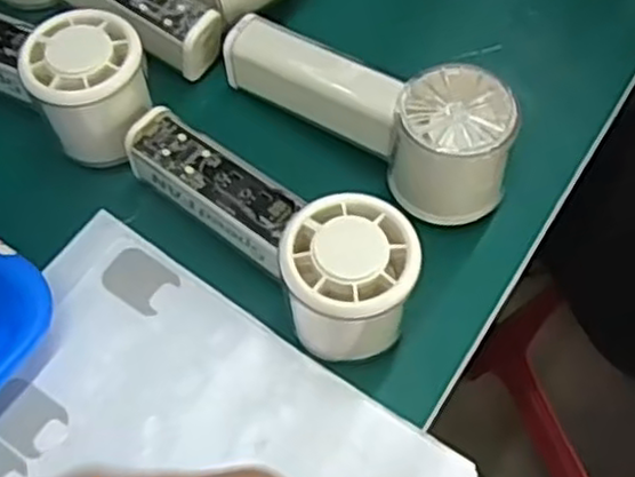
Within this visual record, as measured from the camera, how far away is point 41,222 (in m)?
0.378

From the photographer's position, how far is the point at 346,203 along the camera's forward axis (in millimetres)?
337

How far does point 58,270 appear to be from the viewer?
0.368m

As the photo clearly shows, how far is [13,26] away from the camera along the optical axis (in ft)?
1.298

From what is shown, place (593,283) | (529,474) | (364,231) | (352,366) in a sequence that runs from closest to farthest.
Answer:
(364,231), (352,366), (593,283), (529,474)

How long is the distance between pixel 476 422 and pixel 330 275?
31.45 inches

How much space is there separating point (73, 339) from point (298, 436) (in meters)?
0.111

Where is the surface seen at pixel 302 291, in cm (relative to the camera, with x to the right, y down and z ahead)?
(-0.6, 2.1, 31.7)

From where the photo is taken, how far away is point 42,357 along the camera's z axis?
1.149 ft

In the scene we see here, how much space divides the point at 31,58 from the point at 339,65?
0.148 metres

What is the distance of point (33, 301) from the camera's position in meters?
0.343

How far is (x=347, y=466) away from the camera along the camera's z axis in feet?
1.114

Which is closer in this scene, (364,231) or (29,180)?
(364,231)

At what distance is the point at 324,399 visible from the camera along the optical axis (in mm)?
353

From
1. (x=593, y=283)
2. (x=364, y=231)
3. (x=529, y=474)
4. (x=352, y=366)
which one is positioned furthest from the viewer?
(x=529, y=474)

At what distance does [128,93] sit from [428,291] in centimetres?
17.3

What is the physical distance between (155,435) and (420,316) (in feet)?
0.440

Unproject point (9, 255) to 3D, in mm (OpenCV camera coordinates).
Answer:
(-140, 8, 351)

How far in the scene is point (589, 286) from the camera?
2.154 feet

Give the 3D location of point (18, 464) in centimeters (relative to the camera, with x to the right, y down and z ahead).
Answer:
(-12.7, 9.6, 32.9)

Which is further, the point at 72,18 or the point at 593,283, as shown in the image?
the point at 593,283

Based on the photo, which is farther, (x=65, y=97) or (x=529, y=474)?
(x=529, y=474)

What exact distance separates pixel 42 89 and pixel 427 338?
213 mm
